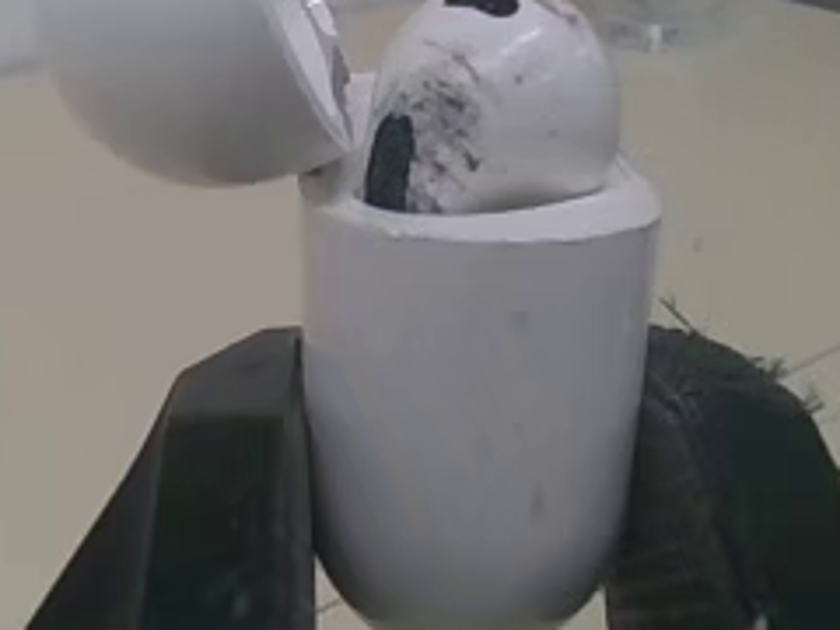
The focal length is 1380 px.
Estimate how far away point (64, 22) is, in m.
0.074
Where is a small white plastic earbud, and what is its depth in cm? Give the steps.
Position in the image: (498, 89)
Opposite edges: (372, 96), (617, 96)
Size in pixels = 617 − 372 = 245 px
Physical size ≈ 1.4 cm
Distance = focal length × physical size ÷ size in pixels = 1380 × 1.4 ÷ 245 = 7.9 cm
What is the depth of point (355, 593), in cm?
8.2
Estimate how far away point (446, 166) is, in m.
0.075
